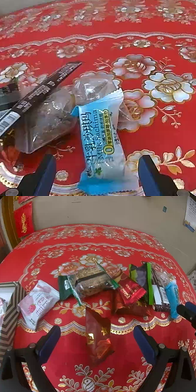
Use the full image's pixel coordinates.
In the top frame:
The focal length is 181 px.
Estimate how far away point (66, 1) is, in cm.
50.8
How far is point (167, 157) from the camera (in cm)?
15.2
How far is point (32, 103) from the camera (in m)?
0.154
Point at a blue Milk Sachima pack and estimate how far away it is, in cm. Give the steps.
Position in the image: (101, 144)
Opposite edges: (94, 101), (109, 193)
Apparent size = sqrt((109 - 94)^2 + (193 - 101)^2) = 93 px
Real size ≈ 7.7 cm
Depth = focal length * real size / apparent size = 181 * 7.7 / 93 = 15.0 cm
